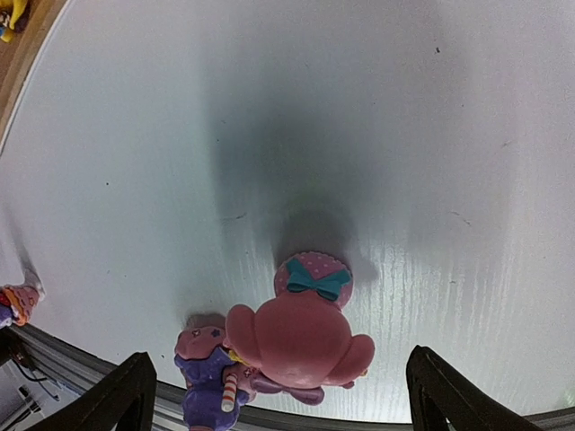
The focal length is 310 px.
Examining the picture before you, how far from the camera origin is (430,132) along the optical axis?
4.42 inches

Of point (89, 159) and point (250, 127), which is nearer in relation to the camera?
point (250, 127)

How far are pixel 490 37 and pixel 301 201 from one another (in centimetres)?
11.1

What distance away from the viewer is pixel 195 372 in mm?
160

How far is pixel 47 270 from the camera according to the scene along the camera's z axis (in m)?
0.247

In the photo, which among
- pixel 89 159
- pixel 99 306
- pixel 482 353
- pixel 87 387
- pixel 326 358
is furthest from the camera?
pixel 87 387

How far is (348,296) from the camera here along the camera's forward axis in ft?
0.454

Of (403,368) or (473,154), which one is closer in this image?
(473,154)

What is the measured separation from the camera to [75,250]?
0.214 m

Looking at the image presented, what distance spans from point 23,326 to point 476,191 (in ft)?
1.824

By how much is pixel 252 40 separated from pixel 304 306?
114mm

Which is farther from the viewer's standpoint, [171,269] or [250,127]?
[171,269]

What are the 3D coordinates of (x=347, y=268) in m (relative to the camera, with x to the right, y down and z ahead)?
(0.031, 0.024, 0.140)

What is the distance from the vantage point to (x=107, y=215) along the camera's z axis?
0.609 feet

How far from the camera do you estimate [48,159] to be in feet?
0.638

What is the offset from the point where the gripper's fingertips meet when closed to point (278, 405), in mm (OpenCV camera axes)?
(-2, 83, 98)

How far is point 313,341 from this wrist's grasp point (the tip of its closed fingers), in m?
0.017

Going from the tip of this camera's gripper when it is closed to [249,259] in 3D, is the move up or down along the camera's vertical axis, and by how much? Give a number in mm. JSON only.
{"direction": "up", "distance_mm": 29}

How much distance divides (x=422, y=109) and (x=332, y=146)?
0.041 m

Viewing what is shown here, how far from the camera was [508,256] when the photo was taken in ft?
0.377

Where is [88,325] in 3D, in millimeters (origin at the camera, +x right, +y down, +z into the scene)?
(-186, 106, 247)

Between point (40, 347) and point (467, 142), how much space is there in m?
0.512

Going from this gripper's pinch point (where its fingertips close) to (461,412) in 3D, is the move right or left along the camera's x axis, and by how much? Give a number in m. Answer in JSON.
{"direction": "right", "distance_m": 0.047}

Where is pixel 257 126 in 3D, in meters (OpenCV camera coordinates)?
(-0.011, -0.040, 0.135)

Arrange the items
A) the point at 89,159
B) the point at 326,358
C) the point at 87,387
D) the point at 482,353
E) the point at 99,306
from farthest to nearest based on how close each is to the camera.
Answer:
the point at 87,387 → the point at 99,306 → the point at 89,159 → the point at 482,353 → the point at 326,358

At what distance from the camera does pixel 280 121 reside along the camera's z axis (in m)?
0.131

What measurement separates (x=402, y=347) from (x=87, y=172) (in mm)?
223
